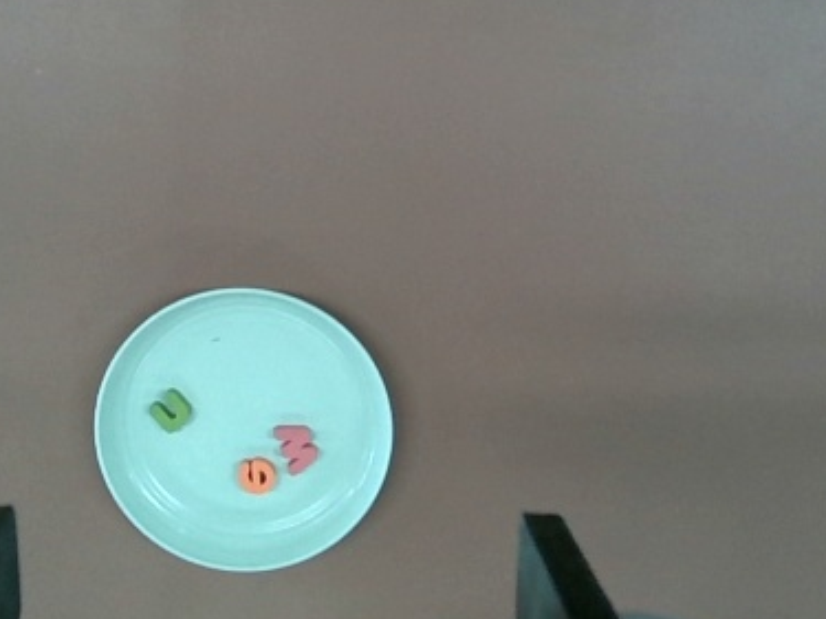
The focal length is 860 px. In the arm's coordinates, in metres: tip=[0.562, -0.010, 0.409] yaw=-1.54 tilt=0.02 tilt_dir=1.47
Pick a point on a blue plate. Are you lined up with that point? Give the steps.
Blue plate: at (261, 362)
Going straight down, the gripper lands at: (323, 242)
Offset right in the picture ~ -0.044 m
Offset up in the picture ~ -0.082 m
Picture right, in the arm's axes = (cos(yaw), sin(yaw)) = (cos(-1.54), sin(-1.54)) = (0.031, -1.000)
Picture up, in the arm's axes = (-sin(yaw), cos(yaw)) = (1.000, 0.031)
Move = offset right * picture right + offset up * picture up = -0.044 * (0.031, -1.000) + (-0.082) * (1.000, 0.031) = (-0.083, 0.041) m
Goal = tip + move = (0.562, -0.010) + (-0.083, 0.041) = (0.479, 0.031) m
Length of the move = sqrt((-0.083)**2 + 0.041**2) = 0.093 m
Lined up (within 0.02 m)? 0.093 >= 0.02, so no
